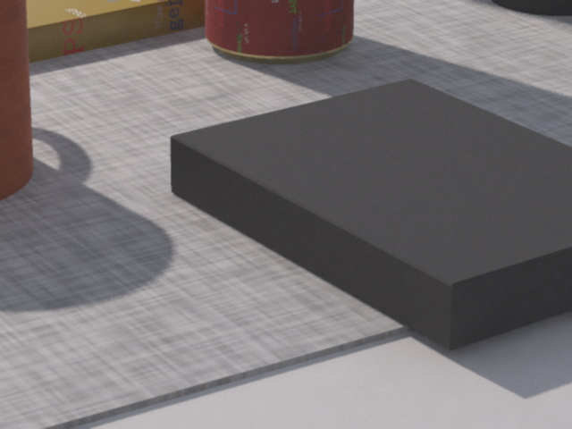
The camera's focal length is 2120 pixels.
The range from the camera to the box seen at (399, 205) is seventy-one centimetres.
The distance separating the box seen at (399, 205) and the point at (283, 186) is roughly four centimetres.
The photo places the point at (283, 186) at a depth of seventy-three centimetres.
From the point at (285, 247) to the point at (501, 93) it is nineteen centimetres.
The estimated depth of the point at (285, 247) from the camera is seventy-three centimetres.
